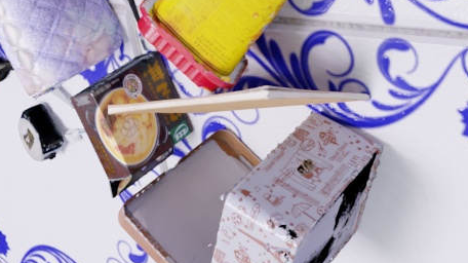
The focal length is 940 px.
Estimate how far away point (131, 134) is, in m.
1.026
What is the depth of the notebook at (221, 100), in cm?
91.9
